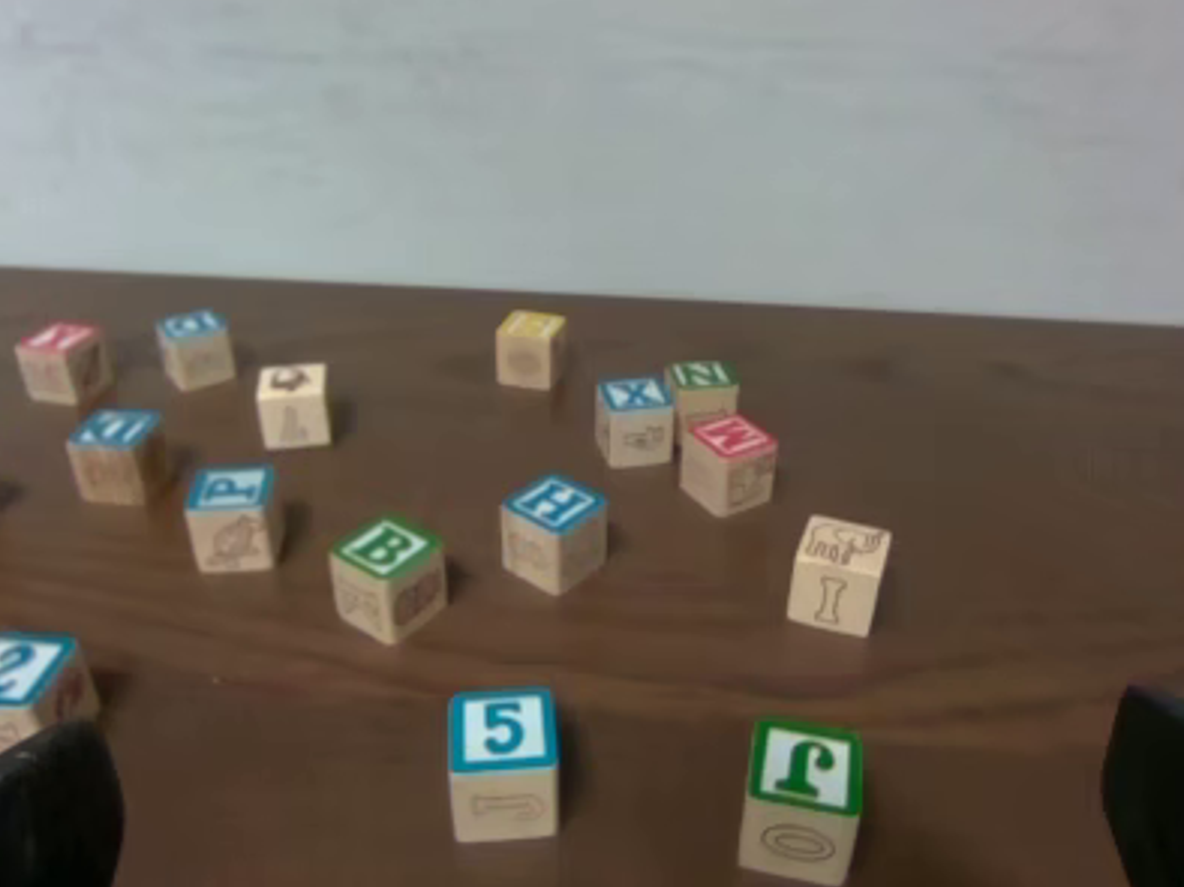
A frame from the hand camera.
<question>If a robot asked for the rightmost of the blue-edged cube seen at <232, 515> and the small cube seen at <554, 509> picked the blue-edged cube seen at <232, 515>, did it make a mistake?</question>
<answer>yes</answer>
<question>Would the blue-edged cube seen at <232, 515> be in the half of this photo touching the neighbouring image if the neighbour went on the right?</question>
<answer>no</answer>
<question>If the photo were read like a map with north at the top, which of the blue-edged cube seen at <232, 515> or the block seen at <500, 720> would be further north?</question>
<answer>the blue-edged cube</answer>
